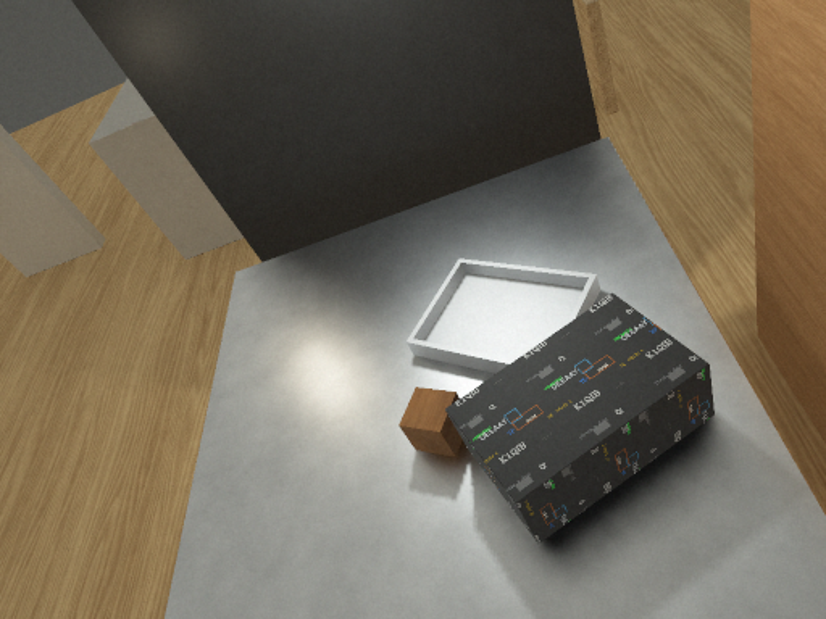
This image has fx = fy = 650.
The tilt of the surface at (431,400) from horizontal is 0 degrees.
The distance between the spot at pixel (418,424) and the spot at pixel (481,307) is 246 mm.
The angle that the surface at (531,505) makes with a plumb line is 0 degrees.
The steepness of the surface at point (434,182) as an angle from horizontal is 90 degrees.
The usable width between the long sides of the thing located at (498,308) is 159 mm.
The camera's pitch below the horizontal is 41 degrees.
